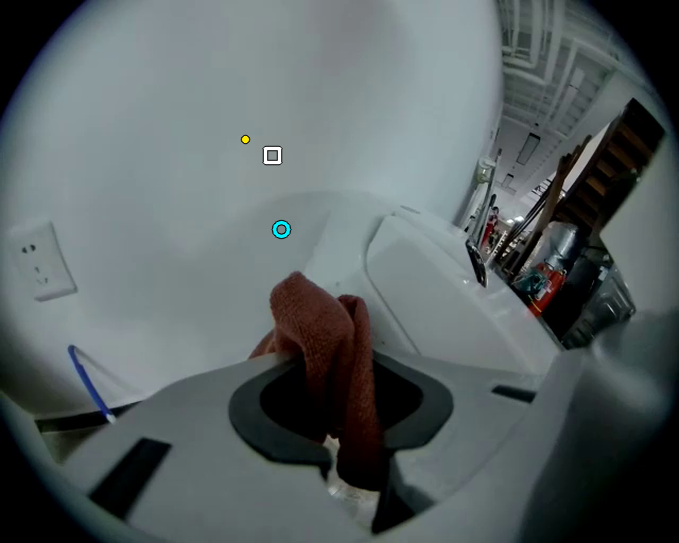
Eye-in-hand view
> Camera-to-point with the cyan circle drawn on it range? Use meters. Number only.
0.224
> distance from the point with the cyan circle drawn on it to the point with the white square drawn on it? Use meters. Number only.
0.101
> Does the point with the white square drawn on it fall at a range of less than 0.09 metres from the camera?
No
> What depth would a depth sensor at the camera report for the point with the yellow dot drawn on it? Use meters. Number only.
0.126
